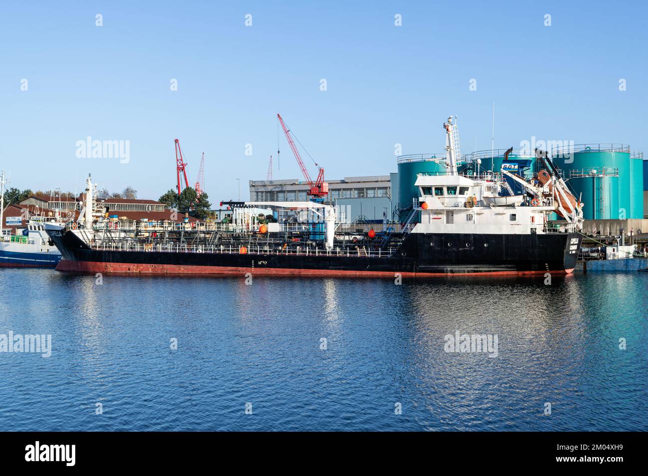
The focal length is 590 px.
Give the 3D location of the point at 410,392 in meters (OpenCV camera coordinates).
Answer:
(4.13, 7.32, 28.02)

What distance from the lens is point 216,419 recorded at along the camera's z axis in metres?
24.8

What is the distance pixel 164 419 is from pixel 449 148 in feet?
187

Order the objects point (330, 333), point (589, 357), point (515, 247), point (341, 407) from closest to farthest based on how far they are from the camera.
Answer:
point (341, 407) < point (589, 357) < point (330, 333) < point (515, 247)

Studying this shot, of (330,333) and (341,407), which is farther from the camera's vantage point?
(330,333)

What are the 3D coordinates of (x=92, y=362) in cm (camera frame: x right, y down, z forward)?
(-1310, 704, 3341)

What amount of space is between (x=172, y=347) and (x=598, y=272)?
57083 millimetres

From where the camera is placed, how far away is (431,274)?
68250 millimetres

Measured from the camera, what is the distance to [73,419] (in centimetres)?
2500

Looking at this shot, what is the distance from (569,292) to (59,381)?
45.3 metres

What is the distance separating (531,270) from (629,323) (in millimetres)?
24261

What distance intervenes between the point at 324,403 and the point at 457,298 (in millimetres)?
28848

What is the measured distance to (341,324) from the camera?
140ft

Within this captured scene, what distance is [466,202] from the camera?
67.8 meters

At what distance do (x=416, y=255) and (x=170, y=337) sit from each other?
36.6m

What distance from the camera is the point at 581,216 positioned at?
71750mm

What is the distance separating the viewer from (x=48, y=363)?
33125 millimetres

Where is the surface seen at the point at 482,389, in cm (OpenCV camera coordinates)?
(752, 721, 2805)

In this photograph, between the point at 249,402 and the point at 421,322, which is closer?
the point at 249,402

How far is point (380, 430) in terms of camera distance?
77.8ft

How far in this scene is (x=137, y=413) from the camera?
25.6m

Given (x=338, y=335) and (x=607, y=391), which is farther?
(x=338, y=335)

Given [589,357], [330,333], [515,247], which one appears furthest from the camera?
[515,247]
